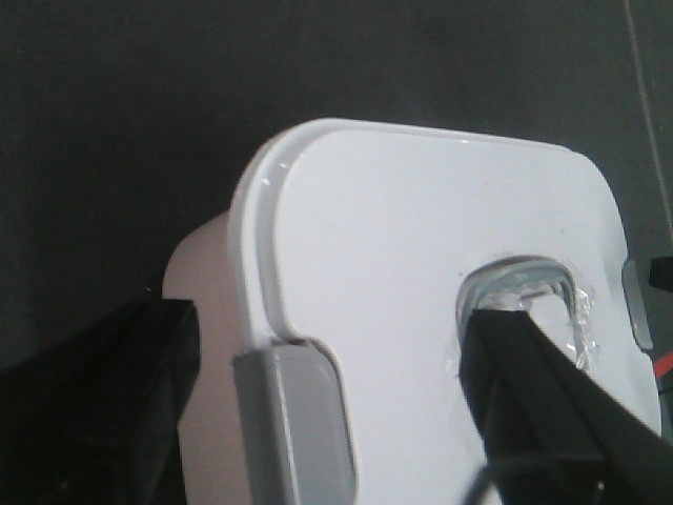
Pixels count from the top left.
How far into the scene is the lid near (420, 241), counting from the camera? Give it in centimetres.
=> 22.8 centimeters from the camera.
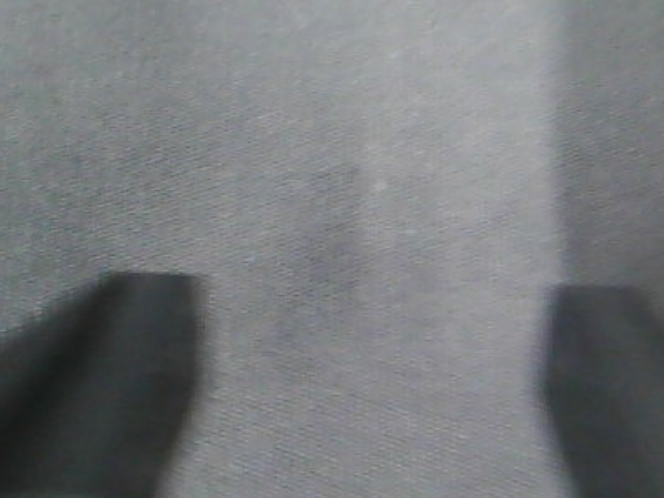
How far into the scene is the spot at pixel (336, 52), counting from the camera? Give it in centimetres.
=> 28.2 centimeters from the camera.
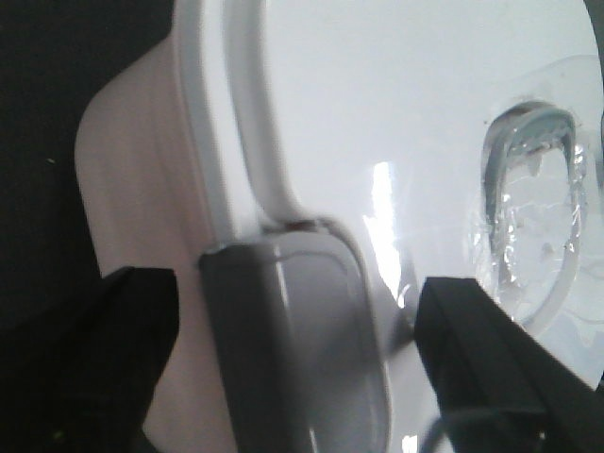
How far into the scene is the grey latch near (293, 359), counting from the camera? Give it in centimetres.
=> 9.4 centimeters from the camera.
